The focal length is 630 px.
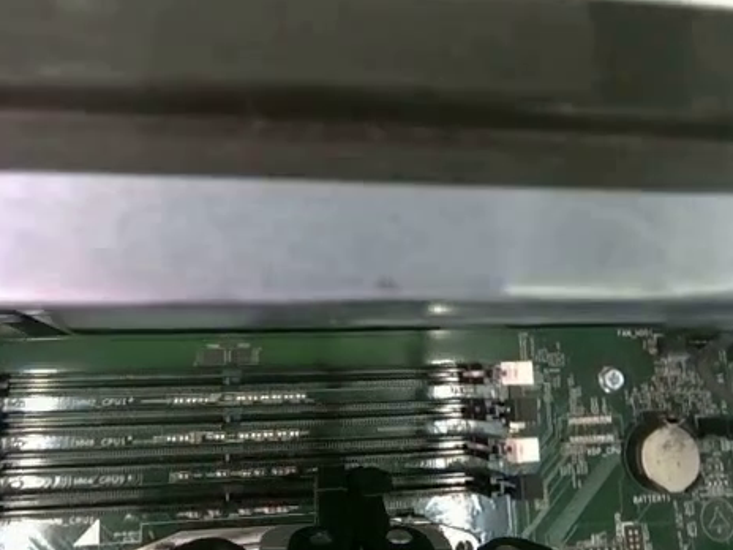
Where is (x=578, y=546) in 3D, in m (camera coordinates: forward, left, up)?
(0.193, -0.062, -0.080)

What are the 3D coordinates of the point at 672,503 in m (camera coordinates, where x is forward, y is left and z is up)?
(0.203, -0.094, -0.070)

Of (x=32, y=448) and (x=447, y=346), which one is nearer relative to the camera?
(x=32, y=448)

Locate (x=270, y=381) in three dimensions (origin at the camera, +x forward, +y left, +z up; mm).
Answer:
(176, 27, -30)

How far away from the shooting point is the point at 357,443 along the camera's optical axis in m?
0.18

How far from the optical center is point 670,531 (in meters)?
0.20

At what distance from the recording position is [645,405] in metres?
0.21

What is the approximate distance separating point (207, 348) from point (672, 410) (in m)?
0.15

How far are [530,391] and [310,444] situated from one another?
6.3 cm

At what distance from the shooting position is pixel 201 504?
0.17m

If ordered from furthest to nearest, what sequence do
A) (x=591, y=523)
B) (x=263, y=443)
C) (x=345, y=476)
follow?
(x=591, y=523) → (x=263, y=443) → (x=345, y=476)

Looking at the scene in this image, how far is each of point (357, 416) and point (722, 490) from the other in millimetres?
120

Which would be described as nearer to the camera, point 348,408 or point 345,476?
point 345,476

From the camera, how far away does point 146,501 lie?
0.16 metres

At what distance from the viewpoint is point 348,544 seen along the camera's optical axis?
0.358 ft

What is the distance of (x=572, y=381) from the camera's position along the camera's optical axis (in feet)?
0.66

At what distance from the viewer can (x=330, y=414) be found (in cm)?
17.9

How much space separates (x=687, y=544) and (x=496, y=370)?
8.6cm

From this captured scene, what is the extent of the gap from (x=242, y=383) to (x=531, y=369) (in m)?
0.08

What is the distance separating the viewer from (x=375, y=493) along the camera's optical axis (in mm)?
136

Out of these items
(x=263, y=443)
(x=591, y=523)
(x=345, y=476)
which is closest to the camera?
(x=345, y=476)

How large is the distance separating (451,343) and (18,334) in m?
0.12

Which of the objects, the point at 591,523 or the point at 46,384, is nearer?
the point at 46,384
